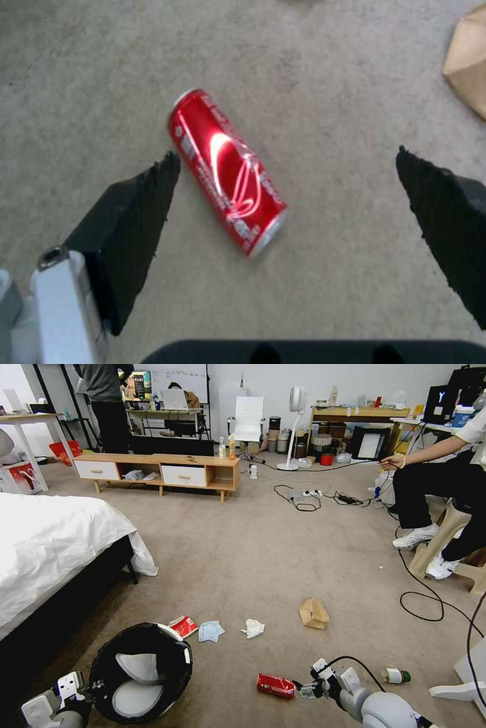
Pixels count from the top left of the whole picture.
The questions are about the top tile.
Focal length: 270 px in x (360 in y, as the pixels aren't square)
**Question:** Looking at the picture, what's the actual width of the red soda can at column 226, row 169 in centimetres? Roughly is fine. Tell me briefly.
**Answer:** About 6 cm, judging by the image.

